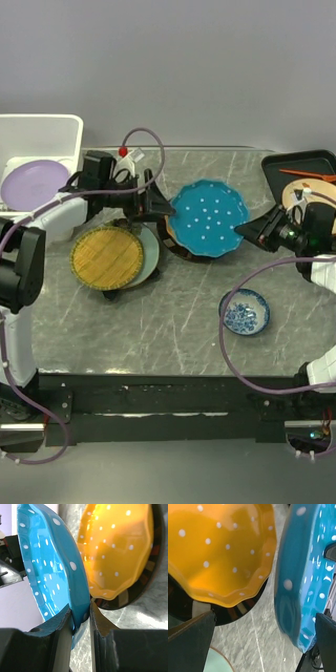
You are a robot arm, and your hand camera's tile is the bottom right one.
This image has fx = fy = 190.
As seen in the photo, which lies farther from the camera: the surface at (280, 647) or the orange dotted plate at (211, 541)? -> the surface at (280, 647)
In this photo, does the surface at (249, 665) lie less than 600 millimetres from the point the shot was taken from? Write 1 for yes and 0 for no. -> 1
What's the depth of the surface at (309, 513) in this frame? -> 12 centimetres
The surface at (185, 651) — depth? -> 10 centimetres
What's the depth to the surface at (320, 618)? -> 13 centimetres
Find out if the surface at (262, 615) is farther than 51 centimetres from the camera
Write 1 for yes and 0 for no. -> 0
